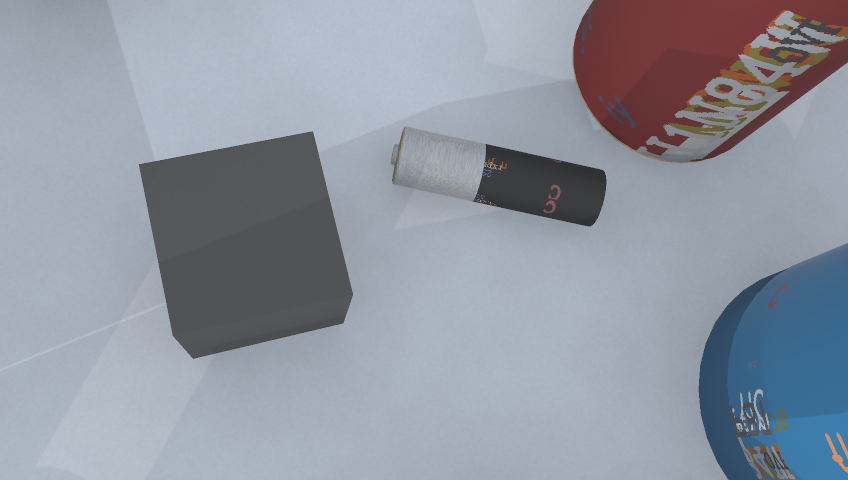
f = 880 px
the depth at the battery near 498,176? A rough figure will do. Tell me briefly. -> Relative to the camera, the battery near 498,176 sits at a depth of 205 millimeters.
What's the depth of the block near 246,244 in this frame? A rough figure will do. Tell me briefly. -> The distance from the camera to the block near 246,244 is 171 millimeters.
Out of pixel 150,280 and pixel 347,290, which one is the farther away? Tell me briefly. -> Between pixel 150,280 and pixel 347,290, the one lying at greater depth is pixel 150,280.
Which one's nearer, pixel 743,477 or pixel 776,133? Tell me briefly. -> Comparing how far pixel 743,477 and pixel 776,133 are from the camera, the nearer is pixel 743,477.
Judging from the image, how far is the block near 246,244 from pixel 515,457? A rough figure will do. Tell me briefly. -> Going straight from the block near 246,244 to pixel 515,457 covers 81 millimeters.
